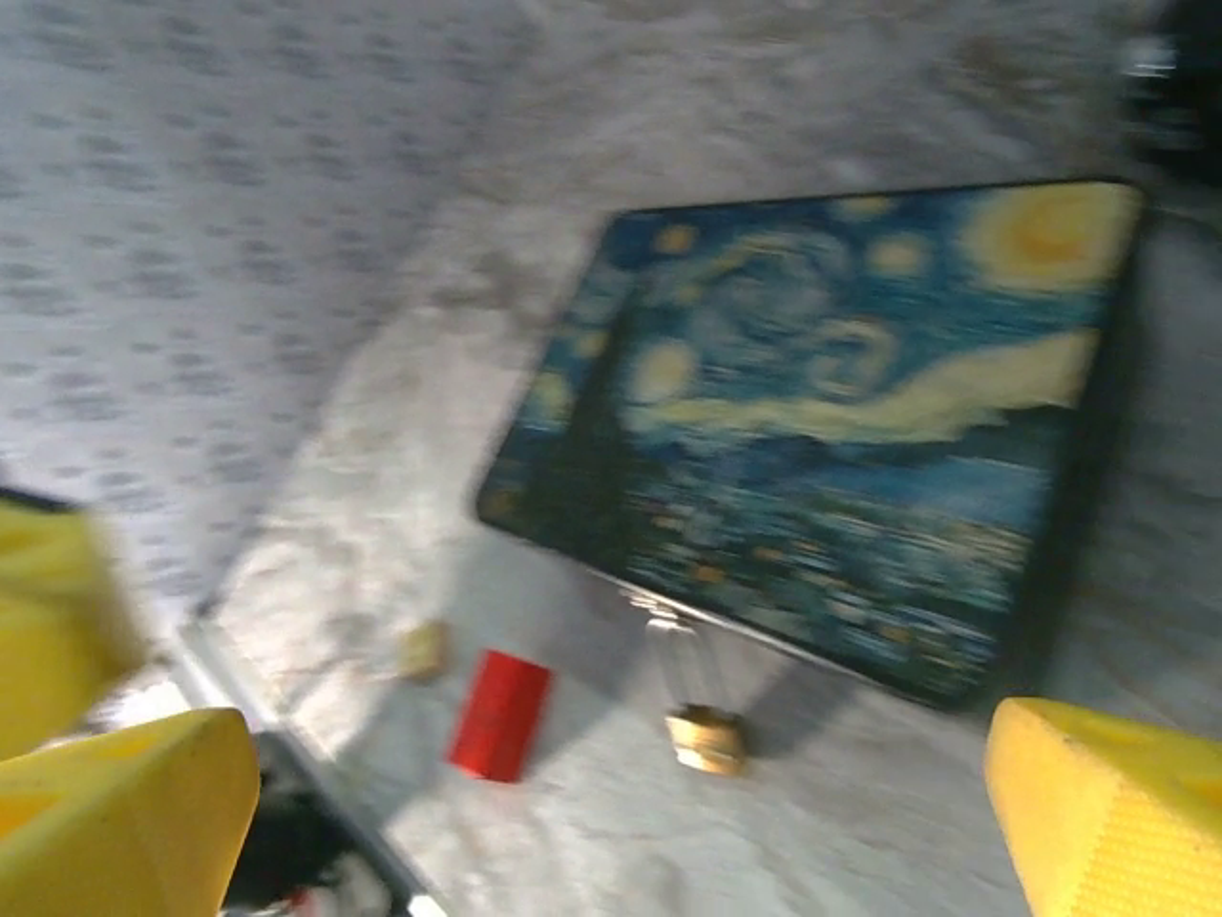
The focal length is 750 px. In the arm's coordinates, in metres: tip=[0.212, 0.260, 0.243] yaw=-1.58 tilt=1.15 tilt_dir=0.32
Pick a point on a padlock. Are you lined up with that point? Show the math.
Padlock: at (703, 736)
Spot straight below the gripper: (1024, 869)
Gap right in the image ≈ -0.104 m
Gap up in the image ≈ 0.053 m
Image right, in the arm's axes = (cos(yaw), sin(yaw)) = (cos(-1.58), sin(-1.58)) = (-0.009, -1.000)
Image up, in the arm's axes = (-sin(yaw), cos(yaw)) = (1.000, -0.009)
Move = gap right × image right + gap up × image up = -0.104 × (-0.009, -1.000) + 0.053 × (1.000, -0.009) = (0.054, 0.104) m
Target = tip + move = (0.212, 0.260) + (0.054, 0.104) = (0.266, 0.364) m
Distance to move = √(0.054² + 0.104²) = 0.117 m
Lined up (within 0.02 m)? 0.117 ≥ 0.02, so no
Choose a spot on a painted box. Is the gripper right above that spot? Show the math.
Painted box: at (841, 440)
Spot straight below the gripper: (1024, 869)
Gap right in the image ≈ -0.005 m
Gap up in the image ≈ 0.123 m
Image right, in the arm's axes = (cos(yaw), sin(yaw)) = (cos(-1.58), sin(-1.58)) = (-0.009, -1.000)
Image up, in the arm's axes = (-sin(yaw), cos(yaw)) = (1.000, -0.009)
Move = gap right × image right + gap up × image up = -0.005 × (-0.009, -1.000) + 0.123 × (1.000, -0.009) = (0.123, 0.004) m
Target = tip + move = (0.212, 0.260) + (0.123, 0.004) = (0.335, 0.264) m
Distance to move = √(0.123² + 0.004²) = 0.123 m
Lined up (within 0.02 m)? 0.123 ≥ 0.02, so no
